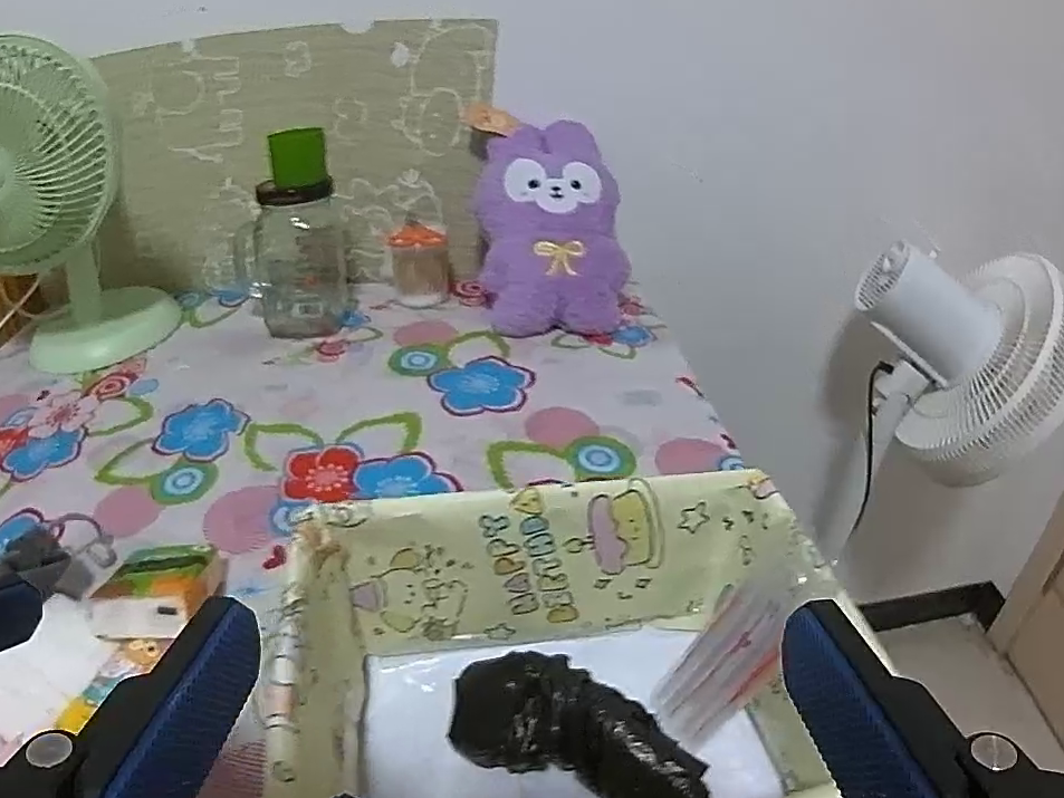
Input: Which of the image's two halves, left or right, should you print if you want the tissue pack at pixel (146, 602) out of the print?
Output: right
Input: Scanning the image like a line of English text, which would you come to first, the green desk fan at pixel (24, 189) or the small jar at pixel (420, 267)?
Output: the green desk fan
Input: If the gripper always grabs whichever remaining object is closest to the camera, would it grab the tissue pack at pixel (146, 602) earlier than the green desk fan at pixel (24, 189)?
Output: yes
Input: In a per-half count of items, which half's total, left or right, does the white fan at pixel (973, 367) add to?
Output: right
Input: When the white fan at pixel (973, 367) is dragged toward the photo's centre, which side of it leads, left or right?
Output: left
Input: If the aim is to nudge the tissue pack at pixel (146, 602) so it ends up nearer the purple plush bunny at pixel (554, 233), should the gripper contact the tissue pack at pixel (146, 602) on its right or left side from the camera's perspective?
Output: left
